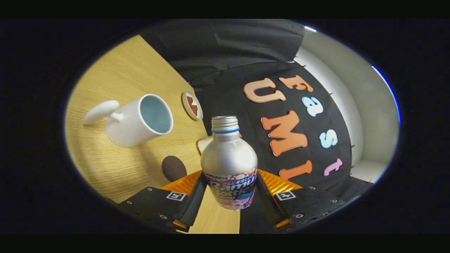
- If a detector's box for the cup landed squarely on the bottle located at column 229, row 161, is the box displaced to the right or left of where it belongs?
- Right.
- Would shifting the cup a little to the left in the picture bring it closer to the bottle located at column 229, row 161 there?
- No.
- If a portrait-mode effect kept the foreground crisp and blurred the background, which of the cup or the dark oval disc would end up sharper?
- The cup.
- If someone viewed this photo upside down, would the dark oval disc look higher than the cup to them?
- Yes.
